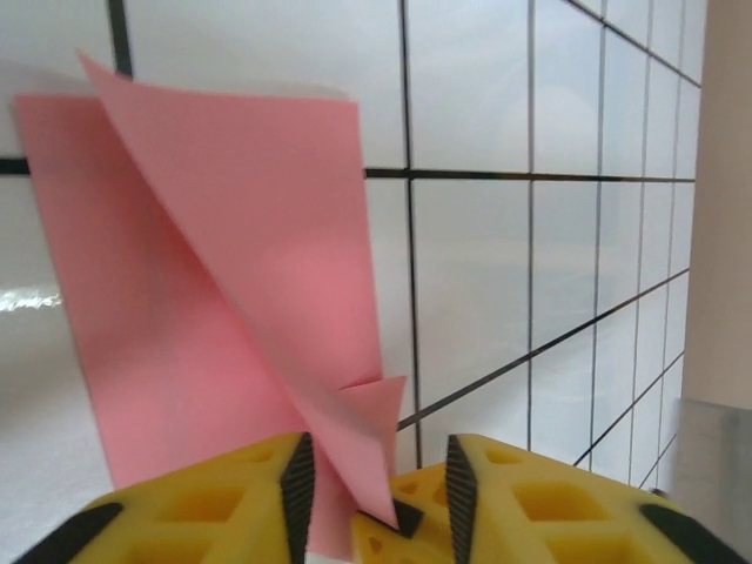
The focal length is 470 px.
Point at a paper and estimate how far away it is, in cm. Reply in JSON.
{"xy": [205, 217], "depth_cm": 12.4}
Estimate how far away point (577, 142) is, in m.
0.287
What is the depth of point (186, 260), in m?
0.121
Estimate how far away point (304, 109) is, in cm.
14.3
